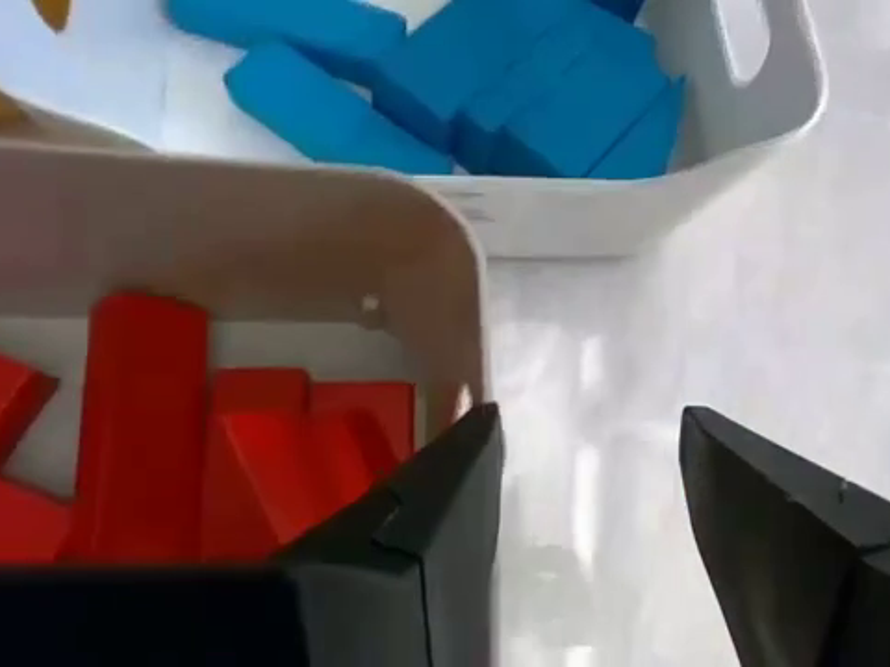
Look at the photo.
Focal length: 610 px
The blue block at (286, 93) is located 0.164m from the end effector's fingertips.
Along the camera's viewing axis, the white bin at (121, 75) is 0.187m out.
Centering the claw on the white bin at (121, 75) means moving it 0.138m left and 0.066m up.
